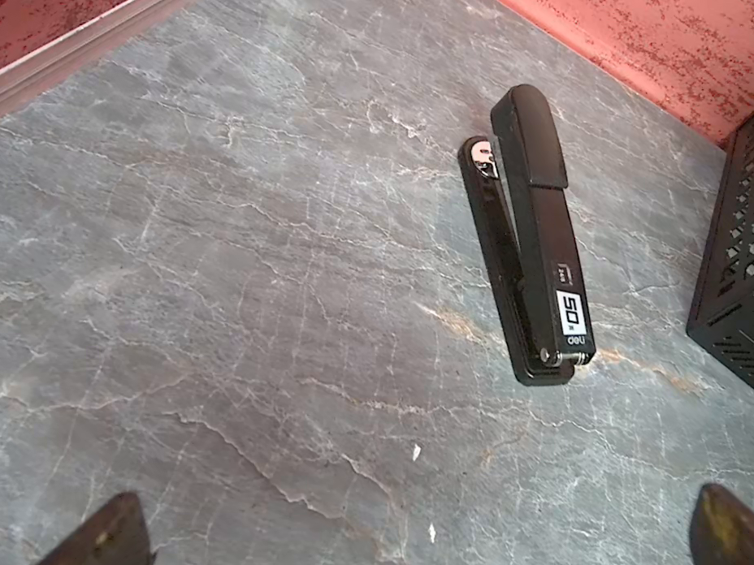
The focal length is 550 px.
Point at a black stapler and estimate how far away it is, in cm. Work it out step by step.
Position in the image: (513, 166)
Endpoints: (497, 104), (566, 382)
Apparent size = √((566 - 497)² + (382 - 104)²) = 286 px
Real size ≈ 14.6 cm
Depth = focal length · real size / apparent size = 550 · 14.6 / 286 = 28.1 cm
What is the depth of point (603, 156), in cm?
41.1
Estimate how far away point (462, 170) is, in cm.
34.1
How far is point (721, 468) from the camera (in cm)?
28.9
